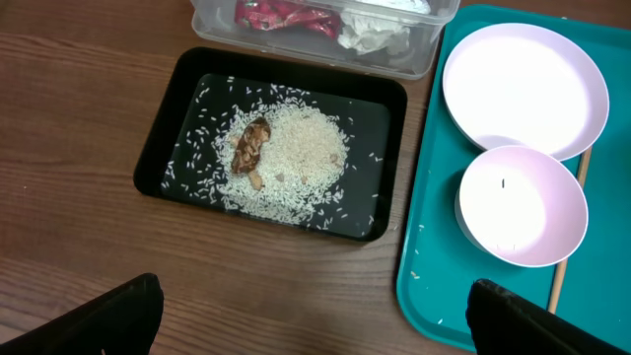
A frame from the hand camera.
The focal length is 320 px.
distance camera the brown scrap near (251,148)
0.36 meters.
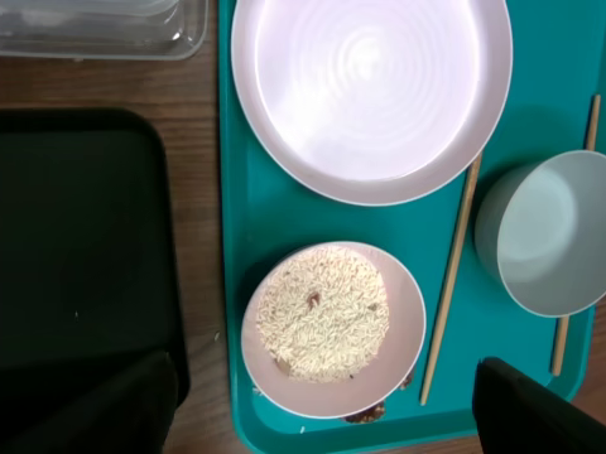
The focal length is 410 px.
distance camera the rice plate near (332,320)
0.29 meters.
